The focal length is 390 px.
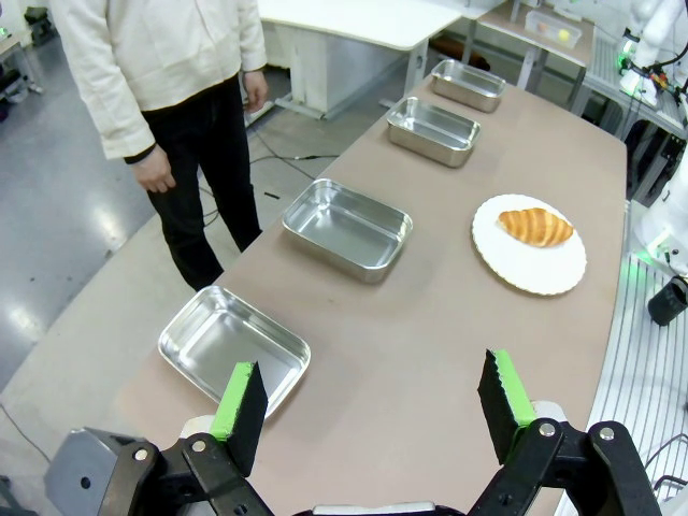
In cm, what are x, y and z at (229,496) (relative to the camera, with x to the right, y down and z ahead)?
(-2.6, 5.2, 7.5)

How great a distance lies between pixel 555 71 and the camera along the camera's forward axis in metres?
2.807

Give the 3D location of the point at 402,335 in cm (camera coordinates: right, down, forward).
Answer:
(8.4, 10.3, 54.7)

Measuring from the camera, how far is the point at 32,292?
5.057 ft

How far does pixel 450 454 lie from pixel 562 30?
177.0 cm

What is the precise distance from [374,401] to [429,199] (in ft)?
1.272

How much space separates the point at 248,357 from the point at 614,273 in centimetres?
66.5

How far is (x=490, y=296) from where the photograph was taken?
0.590 metres

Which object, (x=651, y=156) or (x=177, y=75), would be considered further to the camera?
(x=651, y=156)

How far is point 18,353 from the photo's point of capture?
1359 millimetres

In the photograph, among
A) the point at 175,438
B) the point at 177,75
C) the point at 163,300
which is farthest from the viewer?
the point at 163,300

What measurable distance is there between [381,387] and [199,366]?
0.825 feet

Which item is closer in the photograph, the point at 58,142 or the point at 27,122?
the point at 58,142

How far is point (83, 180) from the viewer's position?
6.538ft

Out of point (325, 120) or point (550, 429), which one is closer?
point (550, 429)

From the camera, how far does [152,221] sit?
5.968ft

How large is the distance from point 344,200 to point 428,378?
31.6cm

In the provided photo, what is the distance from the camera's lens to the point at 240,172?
1194 mm

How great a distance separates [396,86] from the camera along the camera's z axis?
262.0 cm

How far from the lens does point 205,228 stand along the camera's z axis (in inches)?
71.02

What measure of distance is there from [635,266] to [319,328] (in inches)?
32.89

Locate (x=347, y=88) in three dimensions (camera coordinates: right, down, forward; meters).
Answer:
(0.025, -1.157, 2.408)

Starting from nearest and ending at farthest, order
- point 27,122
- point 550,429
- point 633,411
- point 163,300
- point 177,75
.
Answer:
point 550,429, point 633,411, point 177,75, point 163,300, point 27,122
